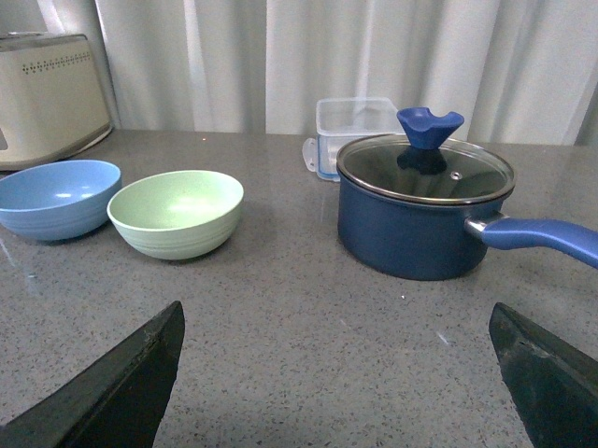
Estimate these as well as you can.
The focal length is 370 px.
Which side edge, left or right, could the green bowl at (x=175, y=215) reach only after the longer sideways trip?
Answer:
right
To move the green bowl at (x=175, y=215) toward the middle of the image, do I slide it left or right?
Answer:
right
